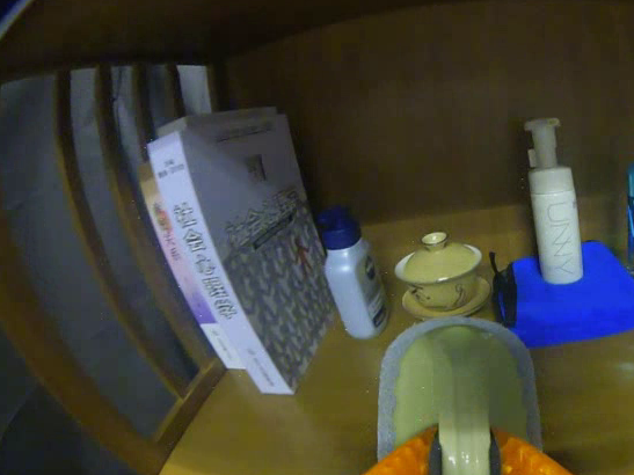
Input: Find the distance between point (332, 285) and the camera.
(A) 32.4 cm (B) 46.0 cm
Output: A
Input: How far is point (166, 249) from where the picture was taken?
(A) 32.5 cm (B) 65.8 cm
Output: A
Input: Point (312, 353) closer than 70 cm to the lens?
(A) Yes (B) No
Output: A
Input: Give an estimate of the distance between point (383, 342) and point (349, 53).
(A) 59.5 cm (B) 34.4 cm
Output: B
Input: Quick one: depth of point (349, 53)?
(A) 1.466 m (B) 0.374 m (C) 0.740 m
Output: B
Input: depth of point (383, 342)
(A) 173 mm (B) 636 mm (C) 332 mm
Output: C
